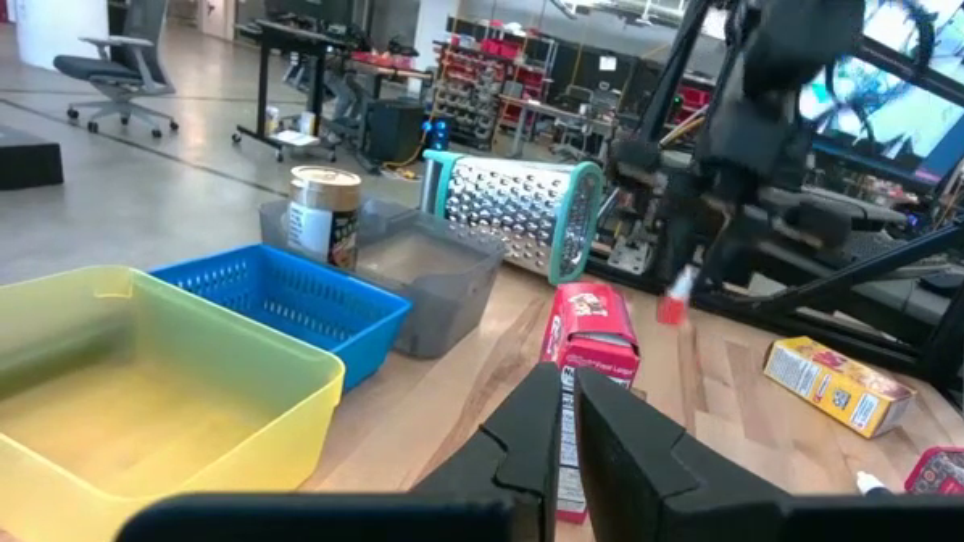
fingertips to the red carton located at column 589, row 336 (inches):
7
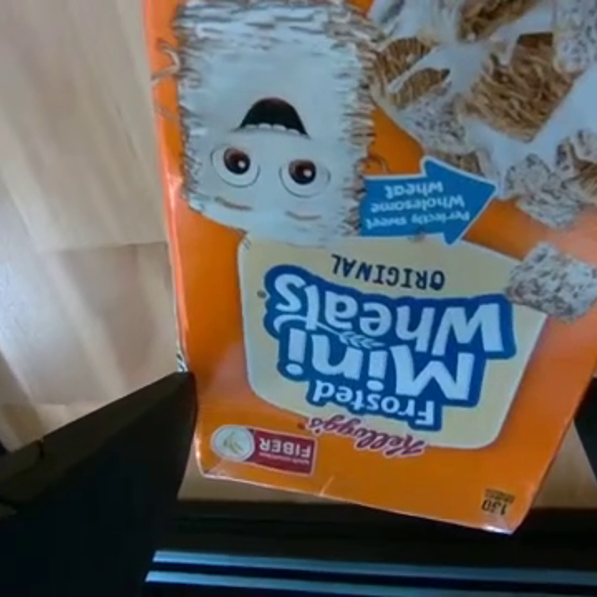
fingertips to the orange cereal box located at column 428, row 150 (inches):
2
